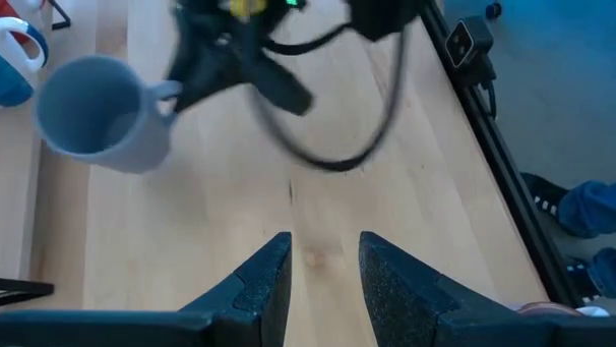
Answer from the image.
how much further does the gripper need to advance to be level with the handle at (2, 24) 26.3 cm
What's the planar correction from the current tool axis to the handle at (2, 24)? left by 30.2 cm; up by 9.6 cm
